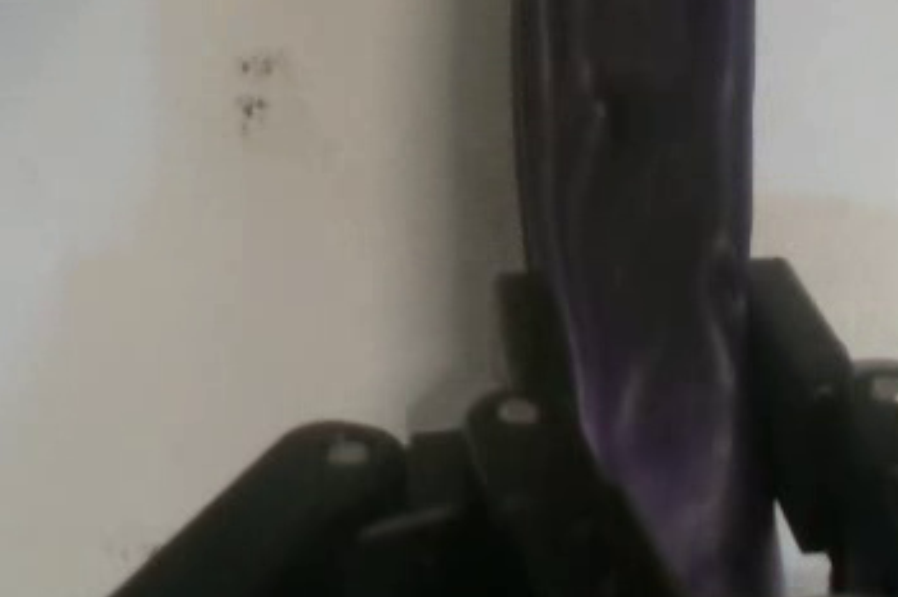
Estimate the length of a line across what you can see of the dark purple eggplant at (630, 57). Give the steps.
Physical span ≈ 2.9 cm
Edge pixels: (515, 59), (750, 56)
Span in pixels = sqrt((750 - 515)^2 + (59 - 56)^2) = 235 px
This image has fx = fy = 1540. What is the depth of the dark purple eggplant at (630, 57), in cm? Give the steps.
Depth = focal length * physical span / span in pixels = 1540 * 2.9 / 235 = 19.0 cm
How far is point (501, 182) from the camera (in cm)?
24.0
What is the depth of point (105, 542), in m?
0.22
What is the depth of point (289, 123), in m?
0.25
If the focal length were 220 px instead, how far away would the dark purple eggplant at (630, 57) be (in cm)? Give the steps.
Depth = focal length * physical span / span in pixels = 220 * 2.9 / 235 = 2.7 cm
